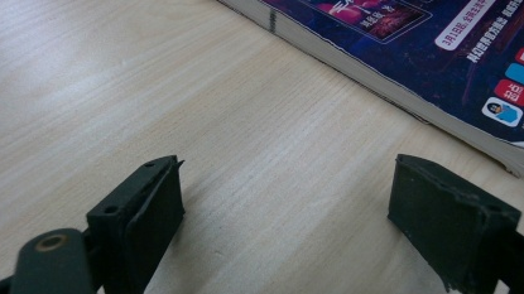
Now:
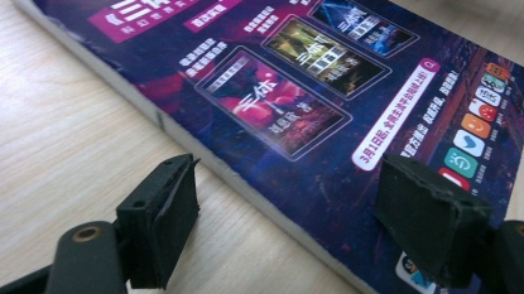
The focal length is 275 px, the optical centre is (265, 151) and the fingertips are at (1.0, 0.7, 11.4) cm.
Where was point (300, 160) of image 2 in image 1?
[390, 43]
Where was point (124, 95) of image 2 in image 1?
[237, 9]
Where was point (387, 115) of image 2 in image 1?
[465, 12]
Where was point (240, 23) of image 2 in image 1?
out of view
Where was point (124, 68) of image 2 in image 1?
out of view
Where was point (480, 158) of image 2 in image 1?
out of view
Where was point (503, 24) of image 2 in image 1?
out of view
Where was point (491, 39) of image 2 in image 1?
out of view
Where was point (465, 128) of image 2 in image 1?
out of view
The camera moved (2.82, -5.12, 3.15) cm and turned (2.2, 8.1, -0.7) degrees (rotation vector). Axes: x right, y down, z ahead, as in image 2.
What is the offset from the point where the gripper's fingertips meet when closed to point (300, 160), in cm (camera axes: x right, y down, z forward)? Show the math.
Same point in image 1: (390, 43)
Lens distortion: small
Without the rotation = (390, 43) rotated by (-2.2, -8.1, 0.7) degrees = (345, 61)
Parallax in y = 61 − 160 = -99 px
Pixels from centre = 61 − 151 = -90 px
Depth = (focal length × move down − pixels from centre × move ahead) / parallax = (275 × (-5.12) − (-90) × 3.15) / (-99) = (-1408 − (-283.5)) / (-99) = -1124.5 / (-99) = 11.4 cm
Right of the camera = (x − centre x) × depth / focal length = (300 − 265) × 11.4 / 275 = 1.5 cm
Down from the camera = (y − centre y) × depth / focal length = (160 − 151) × 11.4 / 275 = 0.4 cm
Offset = (right, down, depth) − fingertips = (1.5, 0.4, 11.4) − (1.0, 0.7, 11.4) = (0.5, -0.3, 0.0) cm
If I closed now, would that point be between the fingertips? yes
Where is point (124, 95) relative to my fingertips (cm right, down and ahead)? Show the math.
Same point in image 1: (237, 9)
Lens distortion: small
Without the rotation = (237, 9) rotated by (-2.2, -8.1, 0.7) degrees = (200, 18)
Parallax in y = 18 − 95 = -77 px
Pixels from centre = 18 − 151 = -133 px
Depth = (focal length × move down − pixels from centre × move ahead) / parallax = (275 × (-5.12) − (-133) × 3.15) / (-77) = (-1408 − (-418.95)) / (-77) = -989.05 / (-77) = 12.8 cm
Right of the camera = (x − centre x) × depth / focal length = (124 − 265) × 12.8 / 275 = -6.6 cm
Down from the camera = (y − centre y) × depth / focal length = (95 − 151) × 12.8 / 275 = -2.6 cm
Offset = (right, down, depth) − fingertips = (-6.6, -2.6, 12.8) − (1.0, 0.7, 11.4) = (-7.6, -3.3, 1.4) cm
If I closed now, would that point be between the fingertips? no
